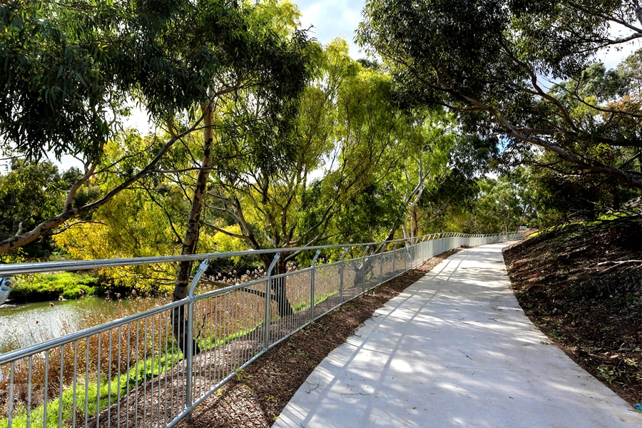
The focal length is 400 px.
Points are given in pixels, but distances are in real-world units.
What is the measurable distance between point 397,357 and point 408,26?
825 cm

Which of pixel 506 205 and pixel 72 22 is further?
pixel 506 205

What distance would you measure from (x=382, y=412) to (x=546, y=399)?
5.43 feet

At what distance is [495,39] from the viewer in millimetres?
10625

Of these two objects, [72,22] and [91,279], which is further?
[91,279]

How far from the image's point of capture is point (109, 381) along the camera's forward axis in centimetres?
263

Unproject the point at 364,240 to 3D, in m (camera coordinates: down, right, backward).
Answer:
(0.94, 1.59, -14.45)

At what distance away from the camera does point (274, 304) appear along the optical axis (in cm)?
571

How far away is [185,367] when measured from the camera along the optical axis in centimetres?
383

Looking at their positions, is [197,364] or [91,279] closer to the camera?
[197,364]

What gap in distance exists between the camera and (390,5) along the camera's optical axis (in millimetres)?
10219

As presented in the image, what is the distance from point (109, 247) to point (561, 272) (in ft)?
39.7

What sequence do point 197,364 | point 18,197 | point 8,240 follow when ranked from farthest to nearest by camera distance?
point 18,197 → point 8,240 → point 197,364

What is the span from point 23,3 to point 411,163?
1675cm

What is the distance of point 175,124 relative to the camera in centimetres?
1007

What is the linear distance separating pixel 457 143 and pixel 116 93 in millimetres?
17632

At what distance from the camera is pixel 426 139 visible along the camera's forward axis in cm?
1691

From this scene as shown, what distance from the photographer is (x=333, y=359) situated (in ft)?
16.8

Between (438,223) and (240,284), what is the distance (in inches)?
1629

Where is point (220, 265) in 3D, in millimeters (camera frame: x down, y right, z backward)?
(2625, -5159, -20578)

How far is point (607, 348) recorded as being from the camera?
523 centimetres

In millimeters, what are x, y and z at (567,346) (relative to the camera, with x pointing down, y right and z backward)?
(1862, 3468, -5625)

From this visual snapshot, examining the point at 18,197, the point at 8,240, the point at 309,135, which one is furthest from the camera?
the point at 309,135
